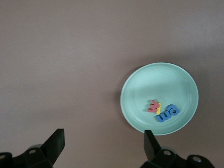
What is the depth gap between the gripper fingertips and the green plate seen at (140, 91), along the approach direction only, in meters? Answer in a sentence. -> The green plate seen at (140, 91) lies ahead of the gripper tips, along the gripper axis, by 0.217 m.
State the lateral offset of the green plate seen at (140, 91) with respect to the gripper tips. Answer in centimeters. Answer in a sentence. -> Centering the tool tip on the green plate seen at (140, 91) calls for a sideways translation of 8.5 cm right.
